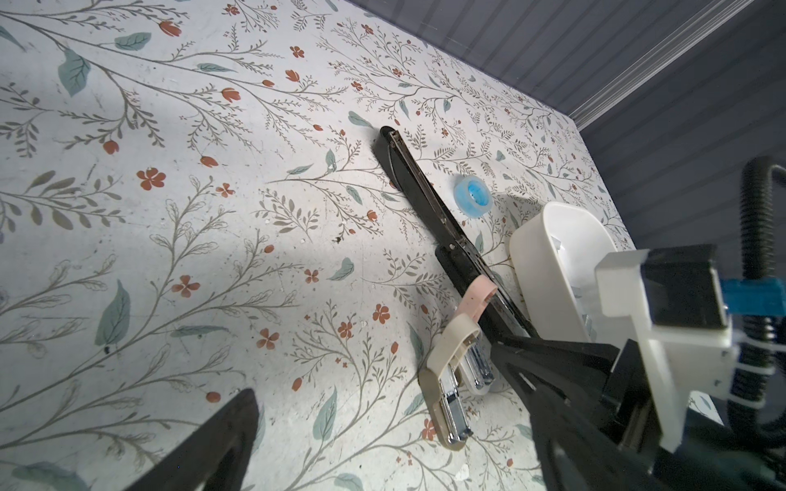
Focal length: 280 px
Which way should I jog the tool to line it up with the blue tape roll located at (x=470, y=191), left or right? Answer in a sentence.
Relative to the gripper, the blue tape roll located at (x=470, y=191) is on the right.
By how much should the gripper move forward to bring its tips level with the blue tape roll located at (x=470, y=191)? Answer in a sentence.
Only counting the approach direction, the blue tape roll located at (x=470, y=191) is forward of the fingertip plane by 304 millimetres.
